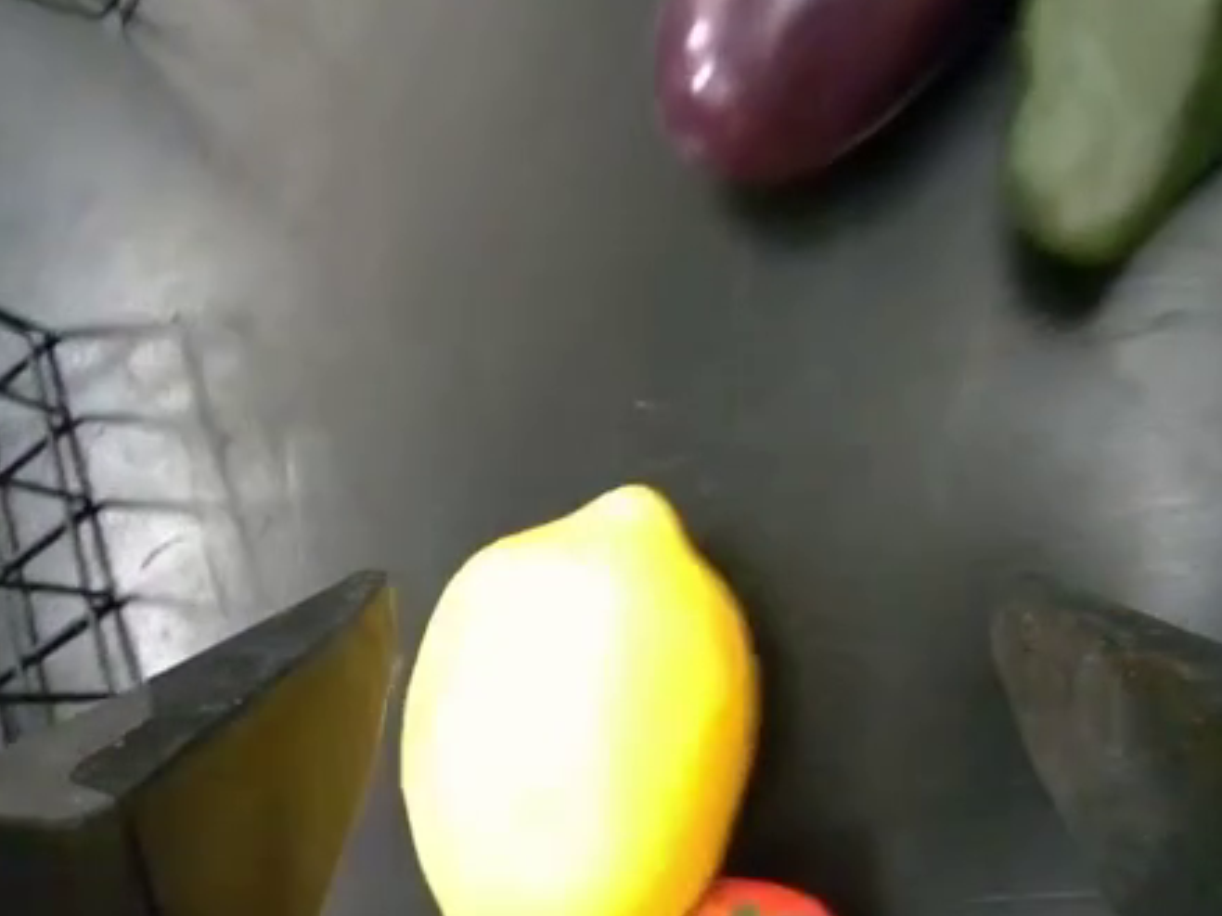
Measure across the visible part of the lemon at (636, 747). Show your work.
Physical span: about 5.3 cm
Opposite edges: (411, 823), (759, 707)
Span in pixels = sqrt((759 - 411)^2 + (823 - 707)^2) = 367 px
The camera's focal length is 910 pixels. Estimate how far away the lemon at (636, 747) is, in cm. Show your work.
Depth = focal length * physical span / span in pixels = 910 * 5.3 / 367 = 13.1 cm
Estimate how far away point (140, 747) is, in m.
0.064
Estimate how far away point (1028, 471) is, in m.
0.142
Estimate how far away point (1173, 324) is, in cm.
13.7
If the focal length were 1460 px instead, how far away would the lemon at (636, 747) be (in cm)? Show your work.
Depth = focal length * physical span / span in pixels = 1460 * 5.3 / 367 = 21.1 cm
